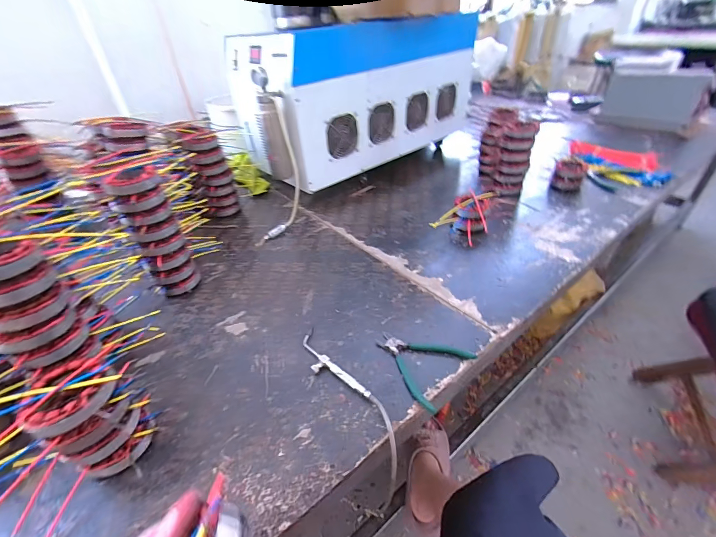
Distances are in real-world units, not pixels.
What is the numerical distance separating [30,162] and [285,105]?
63.2 centimetres

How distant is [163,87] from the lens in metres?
1.294

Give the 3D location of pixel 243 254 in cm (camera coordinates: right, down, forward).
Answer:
(-28.1, -3.4, 79.2)

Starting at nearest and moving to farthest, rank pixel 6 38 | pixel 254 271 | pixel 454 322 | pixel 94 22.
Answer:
pixel 454 322 → pixel 254 271 → pixel 94 22 → pixel 6 38

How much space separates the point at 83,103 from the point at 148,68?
67.2cm

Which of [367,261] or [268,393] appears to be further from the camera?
[367,261]

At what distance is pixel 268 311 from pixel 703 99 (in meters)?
1.655

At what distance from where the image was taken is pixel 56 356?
0.429 metres

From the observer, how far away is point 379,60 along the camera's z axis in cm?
89.0

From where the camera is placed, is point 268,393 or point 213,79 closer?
point 268,393

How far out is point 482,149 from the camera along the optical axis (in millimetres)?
1044

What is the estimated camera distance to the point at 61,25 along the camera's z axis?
1468 millimetres

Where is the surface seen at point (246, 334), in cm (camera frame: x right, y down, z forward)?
(-20.3, 11.9, 58.6)

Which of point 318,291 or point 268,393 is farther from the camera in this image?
point 318,291

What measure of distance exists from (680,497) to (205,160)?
1434 mm

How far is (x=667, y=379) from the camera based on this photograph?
3.356 feet

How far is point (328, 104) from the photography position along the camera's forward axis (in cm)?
85.6

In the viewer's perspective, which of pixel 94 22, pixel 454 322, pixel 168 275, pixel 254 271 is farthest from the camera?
pixel 94 22

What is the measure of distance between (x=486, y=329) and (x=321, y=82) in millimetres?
699

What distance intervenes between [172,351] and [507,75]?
8.389 feet

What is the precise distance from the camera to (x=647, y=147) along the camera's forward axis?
1211 millimetres

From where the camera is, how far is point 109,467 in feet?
1.276

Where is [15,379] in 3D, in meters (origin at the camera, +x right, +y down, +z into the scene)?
(-0.463, 0.150, 0.429)
